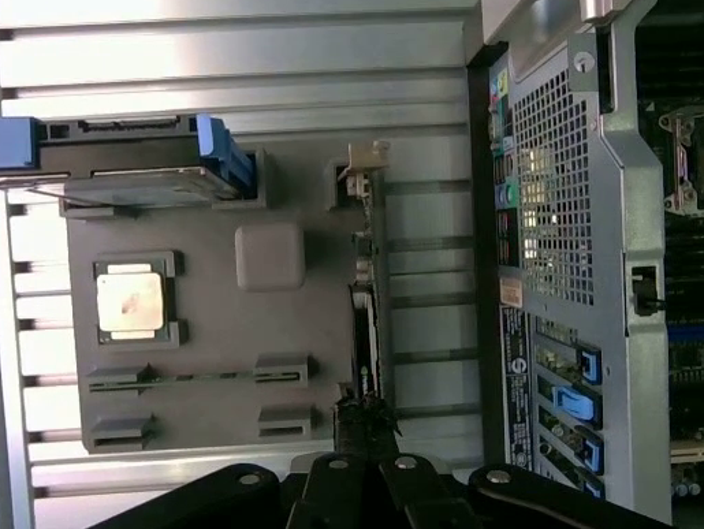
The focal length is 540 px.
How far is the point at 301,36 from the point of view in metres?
0.369

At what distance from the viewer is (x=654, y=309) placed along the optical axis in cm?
21.5

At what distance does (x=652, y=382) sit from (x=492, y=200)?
17.3 centimetres

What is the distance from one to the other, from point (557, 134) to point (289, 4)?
0.211m

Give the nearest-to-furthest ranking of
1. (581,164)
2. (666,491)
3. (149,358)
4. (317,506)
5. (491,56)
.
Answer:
1. (317,506)
2. (666,491)
3. (581,164)
4. (491,56)
5. (149,358)

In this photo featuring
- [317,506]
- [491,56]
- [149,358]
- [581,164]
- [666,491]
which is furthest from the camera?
[149,358]

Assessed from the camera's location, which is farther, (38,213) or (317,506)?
(38,213)

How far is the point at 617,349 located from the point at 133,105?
330mm

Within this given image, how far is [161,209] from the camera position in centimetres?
36.0

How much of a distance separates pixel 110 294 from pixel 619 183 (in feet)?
0.985

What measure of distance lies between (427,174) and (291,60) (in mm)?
122

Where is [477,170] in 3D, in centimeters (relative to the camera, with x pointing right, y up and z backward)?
(8.4, 6.3, -36.1)

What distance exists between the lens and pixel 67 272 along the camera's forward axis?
367 mm

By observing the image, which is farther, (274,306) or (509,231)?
(274,306)

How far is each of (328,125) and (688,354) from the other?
29.5 centimetres

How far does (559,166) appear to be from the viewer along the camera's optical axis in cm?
26.7

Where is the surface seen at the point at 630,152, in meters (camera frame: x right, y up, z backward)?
(0.112, 0.045, -0.218)

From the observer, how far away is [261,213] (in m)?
0.365

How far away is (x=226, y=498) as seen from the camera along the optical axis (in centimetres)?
9.3

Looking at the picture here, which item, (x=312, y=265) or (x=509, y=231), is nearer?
(x=509, y=231)

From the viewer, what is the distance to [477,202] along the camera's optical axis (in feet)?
1.190

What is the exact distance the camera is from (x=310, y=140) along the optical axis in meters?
0.368

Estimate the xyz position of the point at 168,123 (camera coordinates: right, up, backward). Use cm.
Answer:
(-7.5, 5.8, -21.7)
